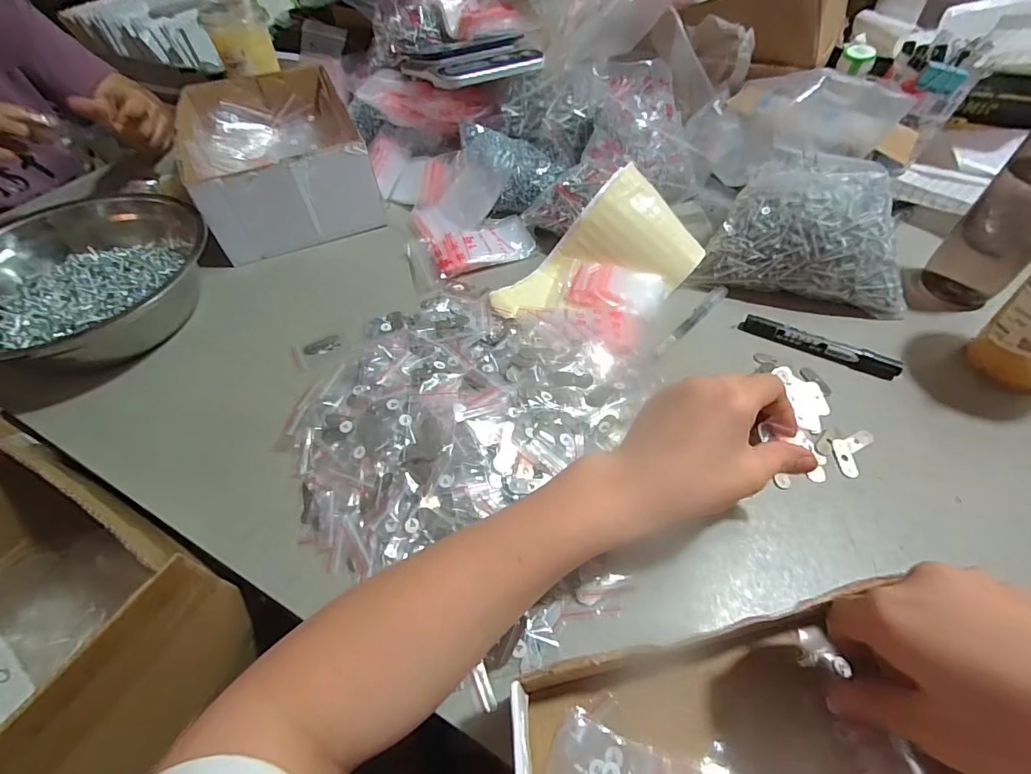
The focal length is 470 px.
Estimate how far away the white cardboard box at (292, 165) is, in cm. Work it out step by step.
Edges: (183, 185), (359, 135)
Physical size parallel to the image plane ≈ 23.9 cm
Size in the image = √((359 - 183)² + (185 - 135)²) = 183 px
Distance from the camera = focal length · physical size / size in the image = 470 · 23.9 / 183 = 61.4 cm
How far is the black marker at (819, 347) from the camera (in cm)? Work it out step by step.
Edges: (739, 322), (901, 372)
Physical size parallel to the image plane ≈ 15.8 cm
Size in the image = √((901 - 739)² + (372 - 322)²) = 170 px
Distance from the camera = focal length · physical size / size in the image = 470 · 15.8 / 170 = 43.7 cm
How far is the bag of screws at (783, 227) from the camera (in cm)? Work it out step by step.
Edges: (688, 282), (901, 282)
Physical size parallel to the image plane ≈ 21.5 cm
Size in the image = 901 - 688 = 213 px
Distance from the camera = focal length · physical size / size in the image = 470 · 21.5 / 213 = 47.4 cm
